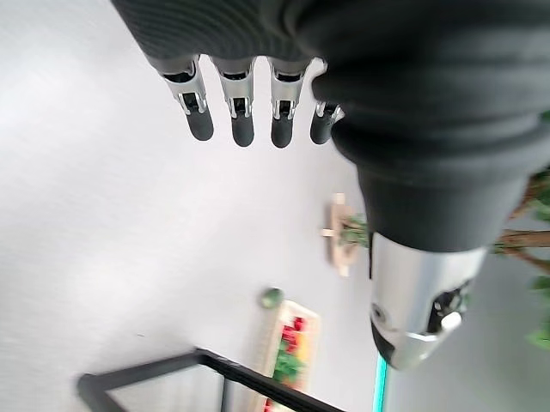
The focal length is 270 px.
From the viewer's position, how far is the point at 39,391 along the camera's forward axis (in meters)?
0.480

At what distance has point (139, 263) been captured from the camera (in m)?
0.619

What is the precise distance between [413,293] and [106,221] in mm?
640

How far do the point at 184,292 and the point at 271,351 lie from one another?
39.7 centimetres

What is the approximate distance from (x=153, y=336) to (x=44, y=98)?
0.538 metres

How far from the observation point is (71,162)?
52.5cm

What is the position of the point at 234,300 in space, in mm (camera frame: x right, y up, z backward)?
(-146, -241, -830)

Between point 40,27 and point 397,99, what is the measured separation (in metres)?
0.727

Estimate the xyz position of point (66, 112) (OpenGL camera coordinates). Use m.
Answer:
(-0.416, 0.214, -0.521)

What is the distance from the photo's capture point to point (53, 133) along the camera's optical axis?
505mm

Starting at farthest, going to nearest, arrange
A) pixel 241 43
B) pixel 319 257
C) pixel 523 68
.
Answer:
pixel 319 257 → pixel 241 43 → pixel 523 68

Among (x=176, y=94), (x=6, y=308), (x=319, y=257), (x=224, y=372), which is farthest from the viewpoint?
(x=319, y=257)

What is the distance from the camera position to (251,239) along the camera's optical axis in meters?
0.889

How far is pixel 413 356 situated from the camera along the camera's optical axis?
0.285 ft

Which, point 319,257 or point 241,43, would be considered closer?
point 241,43

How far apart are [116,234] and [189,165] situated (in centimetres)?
25.2

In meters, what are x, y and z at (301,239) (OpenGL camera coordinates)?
(0.081, -0.067, -1.103)

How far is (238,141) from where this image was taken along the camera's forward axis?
0.186 meters

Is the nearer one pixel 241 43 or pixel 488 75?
pixel 488 75

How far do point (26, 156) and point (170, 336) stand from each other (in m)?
0.481

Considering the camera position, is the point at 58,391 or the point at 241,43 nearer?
the point at 241,43

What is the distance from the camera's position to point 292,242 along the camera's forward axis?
3.478 feet

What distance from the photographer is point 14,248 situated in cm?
46.1
